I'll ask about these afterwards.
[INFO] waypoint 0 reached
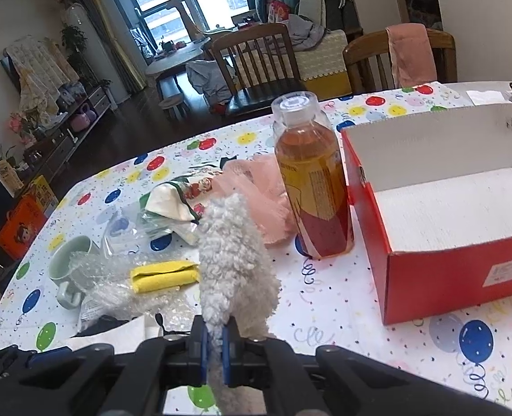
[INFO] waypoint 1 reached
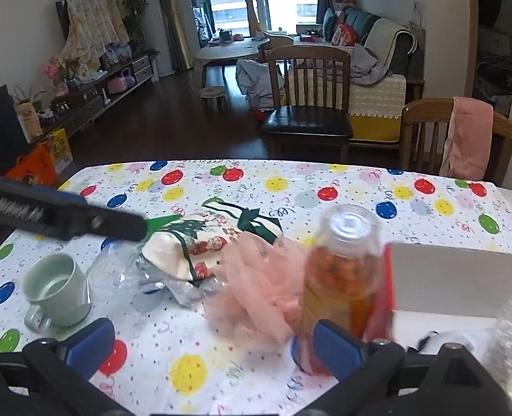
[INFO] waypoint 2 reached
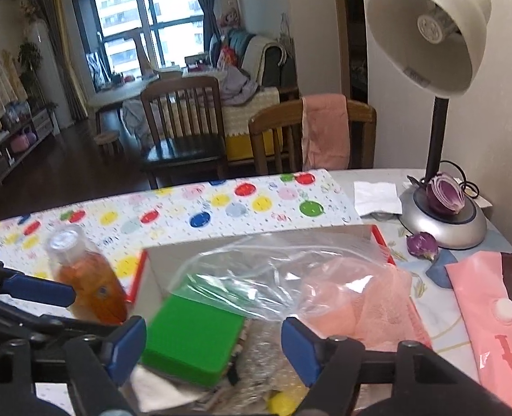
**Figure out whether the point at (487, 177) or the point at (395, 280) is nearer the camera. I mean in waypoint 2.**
the point at (395, 280)

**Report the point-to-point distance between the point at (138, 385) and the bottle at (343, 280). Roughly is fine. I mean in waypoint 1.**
26 cm

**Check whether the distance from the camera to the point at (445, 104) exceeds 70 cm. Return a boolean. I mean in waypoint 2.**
false

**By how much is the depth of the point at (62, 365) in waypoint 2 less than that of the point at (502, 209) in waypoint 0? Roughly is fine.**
28 cm

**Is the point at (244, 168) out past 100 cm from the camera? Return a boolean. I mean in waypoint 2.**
true

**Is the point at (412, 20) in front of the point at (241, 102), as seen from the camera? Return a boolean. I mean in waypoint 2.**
true

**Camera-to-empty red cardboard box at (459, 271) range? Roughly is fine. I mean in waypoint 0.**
23 cm

